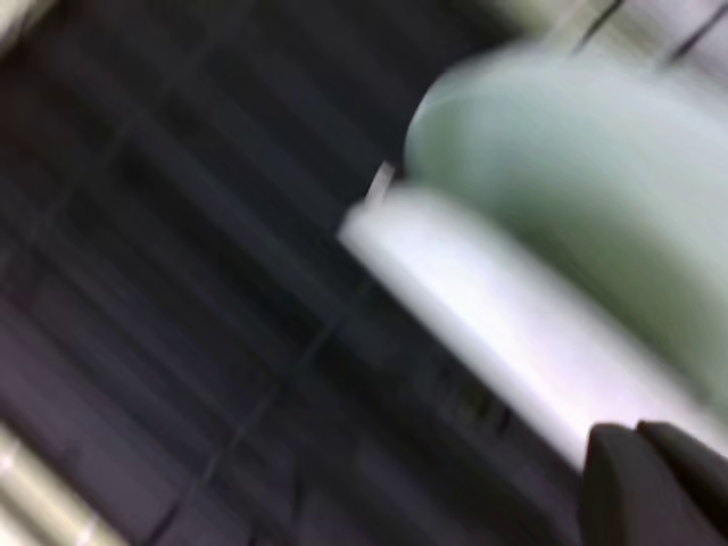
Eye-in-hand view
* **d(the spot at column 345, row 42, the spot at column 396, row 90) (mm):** 38
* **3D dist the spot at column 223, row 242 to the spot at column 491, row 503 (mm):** 198
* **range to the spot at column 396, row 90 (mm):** 382
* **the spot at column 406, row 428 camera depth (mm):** 367
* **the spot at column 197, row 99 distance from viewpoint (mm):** 377
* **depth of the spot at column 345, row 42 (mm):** 382
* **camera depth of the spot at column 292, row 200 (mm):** 378
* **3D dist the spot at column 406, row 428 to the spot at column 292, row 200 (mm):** 137
